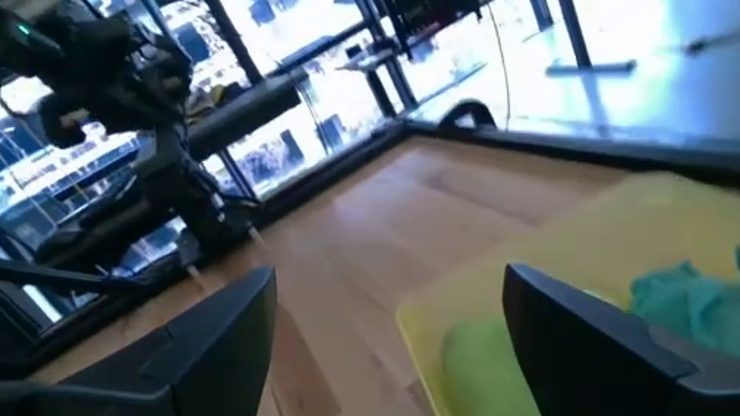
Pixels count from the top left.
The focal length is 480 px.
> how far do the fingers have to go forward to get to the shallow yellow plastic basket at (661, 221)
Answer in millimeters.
177
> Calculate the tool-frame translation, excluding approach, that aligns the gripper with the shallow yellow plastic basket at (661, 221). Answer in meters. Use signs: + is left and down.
-0.187, 0.058
